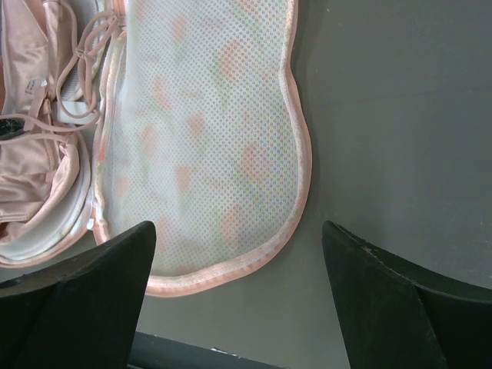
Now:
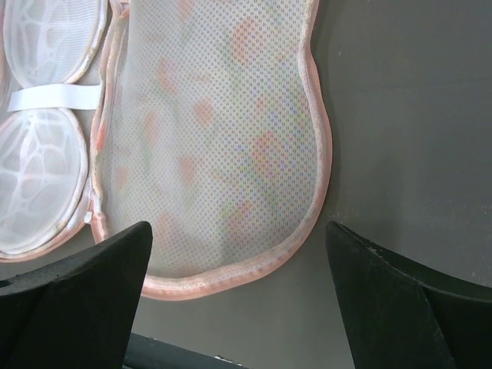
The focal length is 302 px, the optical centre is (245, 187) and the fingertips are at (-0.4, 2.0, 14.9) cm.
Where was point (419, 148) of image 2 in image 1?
[387, 154]
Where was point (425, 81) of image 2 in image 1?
[389, 95]
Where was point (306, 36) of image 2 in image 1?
[286, 57]
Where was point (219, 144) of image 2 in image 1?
[211, 153]
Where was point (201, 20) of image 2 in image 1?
[193, 43]
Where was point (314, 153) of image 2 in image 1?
[296, 160]
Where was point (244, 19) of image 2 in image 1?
[231, 42]
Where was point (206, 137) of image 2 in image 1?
[199, 148]
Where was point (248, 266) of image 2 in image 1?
[239, 263]
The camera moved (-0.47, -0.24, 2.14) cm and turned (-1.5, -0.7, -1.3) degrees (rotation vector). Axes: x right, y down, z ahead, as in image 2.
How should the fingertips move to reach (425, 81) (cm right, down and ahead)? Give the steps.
In image 1: (389, 95)
Lens distortion: small
With the camera's turn undone = (389, 95) rotated by (1.5, 0.7, 1.3) degrees = (397, 89)
Disparity in x = 397 - 425 = -28 px
Pixels from centre = 397 - 245 = 152 px
Depth = (focal length * move right - pixels from centre * move ahead) / disparity = (302 * (-0.47) - 152 * 2.14) / (-28) = (-141.94 - 325.28) / (-28) = -467.22 / (-28) = 16.7 cm
Right of the camera ~ 10.1 cm
Down from the camera ~ -5.9 cm
From the fingertips = (right, down, depth) - fingertips = (10.1, -5.9, 16.7) - (-0.4, 2.0, 14.9) = (10.5, -7.9, 1.8) cm
Between the fingers? no
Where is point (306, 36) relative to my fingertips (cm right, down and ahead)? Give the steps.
In image 1: (286, 57)
Lens distortion: small
With the camera's turn undone = (286, 57) rotated by (1.5, 0.7, 1.3) degrees = (293, 48)
Disparity in x = 293 - 306 = -13 px
Pixels from centre = 293 - 245 = 48 px
Depth = (focal length * move right - pixels from centre * move ahead) / disparity = (302 * (-0.47) - 48 * 2.14) / (-13) = (-141.94 - 102.72) / (-13) = -244.66 / (-13) = 18.8 cm
Right of the camera = (x - centre x) * depth / focal length = (306 - 245) * 18.8 / 302 = 3.8 cm
Down from the camera = (y - centre y) * depth / focal length = (36 - 187) * 18.8 / 302 = -9.4 cm
From the fingertips = (right, down, depth) - fingertips = (3.8, -9.4, 18.8) - (-0.4, 2.0, 14.9) = (4.2, -11.4, 3.9) cm
Between the fingers? no
